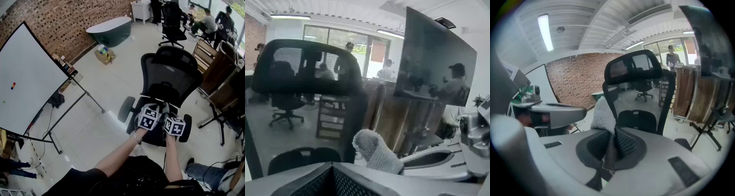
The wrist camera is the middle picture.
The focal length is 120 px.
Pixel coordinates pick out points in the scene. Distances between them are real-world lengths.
- distance from the point at (400, 47) to the point at (325, 7): 298cm
- lens-to-point at (406, 89) distance: 98cm
- depth to the point at (350, 16): 330cm
- the point at (325, 7) camera distance: 269cm
